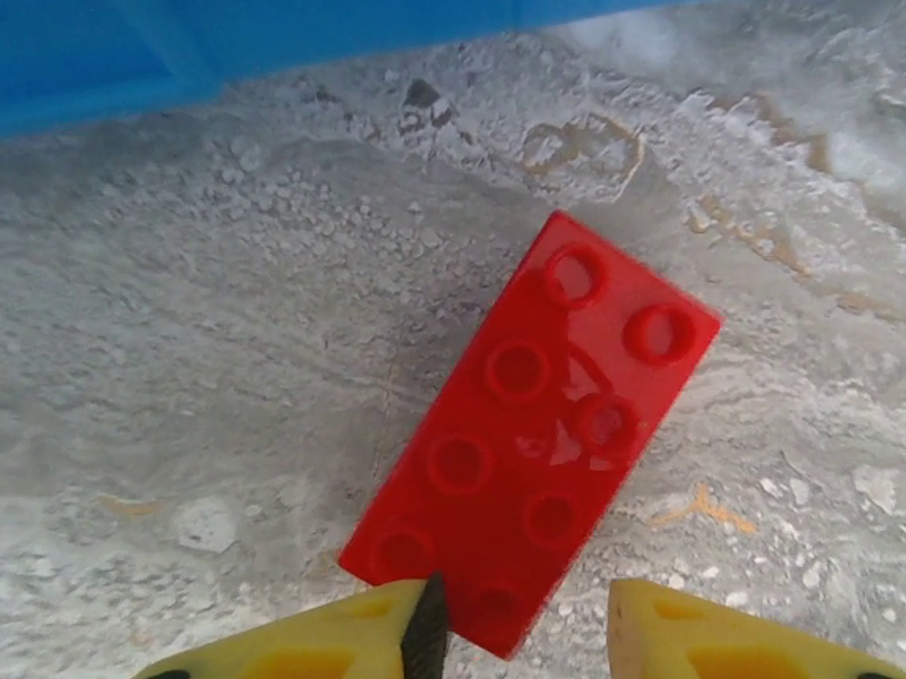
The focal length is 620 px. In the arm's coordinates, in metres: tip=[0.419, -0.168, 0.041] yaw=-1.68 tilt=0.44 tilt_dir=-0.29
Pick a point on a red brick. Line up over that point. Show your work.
Red brick: at (537, 435)
Where the gripper would land: (521, 611)
Gap right in the image: about 0.002 m
Gap up in the image: about 0.026 m
Image right, in the arm's axes = (cos(yaw), sin(yaw)) = (cos(-1.68), sin(-1.68)) = (-0.109, -0.994)
Image up, in the arm's axes = (-sin(yaw), cos(yaw)) = (0.994, -0.109)
Move = gap right * image right + gap up * image up = 0.002 * (-0.109, -0.994) + 0.026 * (0.994, -0.109) = (0.026, -0.005) m
Target = tip + move = (0.419, -0.168) + (0.026, -0.005) = (0.445, -0.173) m
Distance to move = sqrt(0.026^2 + (-0.005)^2) = 0.026 m
Already lined up (within 0.02 m)? 0.026 >= 0.02, so no
